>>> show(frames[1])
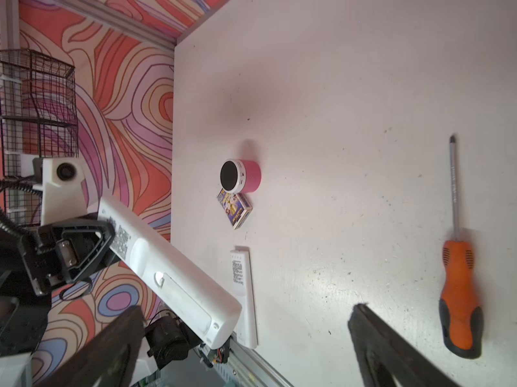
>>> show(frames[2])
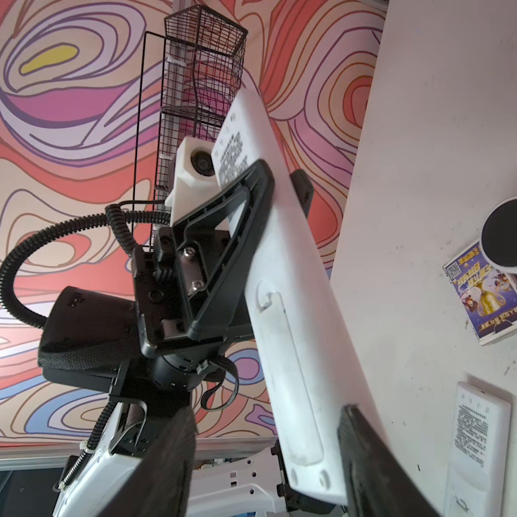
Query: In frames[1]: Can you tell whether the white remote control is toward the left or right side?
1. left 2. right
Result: 1.
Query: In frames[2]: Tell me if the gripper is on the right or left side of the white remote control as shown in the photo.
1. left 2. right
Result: 1.
